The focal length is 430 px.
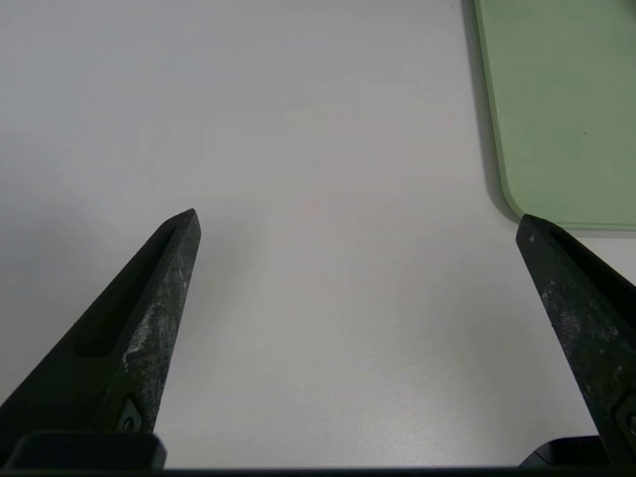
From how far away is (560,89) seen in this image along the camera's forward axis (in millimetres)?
352

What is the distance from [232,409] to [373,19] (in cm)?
30.8

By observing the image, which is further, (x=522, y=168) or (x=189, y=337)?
(x=522, y=168)

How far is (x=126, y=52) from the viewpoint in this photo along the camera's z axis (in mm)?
302

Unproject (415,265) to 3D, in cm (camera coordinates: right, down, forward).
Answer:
(6.6, 1.8, 29.0)

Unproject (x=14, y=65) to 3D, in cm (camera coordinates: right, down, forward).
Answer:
(-20.2, -11.6, 28.6)

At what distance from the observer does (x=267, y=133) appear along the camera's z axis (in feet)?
0.99

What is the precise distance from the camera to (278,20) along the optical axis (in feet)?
1.08

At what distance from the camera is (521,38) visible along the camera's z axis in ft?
1.19

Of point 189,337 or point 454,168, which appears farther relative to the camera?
point 454,168

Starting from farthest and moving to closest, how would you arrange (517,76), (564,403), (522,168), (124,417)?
(517,76) > (522,168) > (564,403) > (124,417)

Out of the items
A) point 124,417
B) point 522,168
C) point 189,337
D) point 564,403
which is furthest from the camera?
point 522,168

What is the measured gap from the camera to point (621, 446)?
0.267ft

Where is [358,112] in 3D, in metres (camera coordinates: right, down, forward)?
(0.030, -0.093, 0.317)

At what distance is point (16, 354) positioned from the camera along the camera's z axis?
0.24 m

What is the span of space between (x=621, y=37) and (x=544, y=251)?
1.283 ft

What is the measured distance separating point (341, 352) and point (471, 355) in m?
0.09

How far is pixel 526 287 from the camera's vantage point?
0.30 meters

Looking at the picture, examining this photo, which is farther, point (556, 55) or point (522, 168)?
point (556, 55)

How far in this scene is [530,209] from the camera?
1.034ft

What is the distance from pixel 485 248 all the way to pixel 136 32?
0.29 m

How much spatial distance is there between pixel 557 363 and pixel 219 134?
0.916ft

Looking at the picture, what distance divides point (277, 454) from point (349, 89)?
0.829 ft
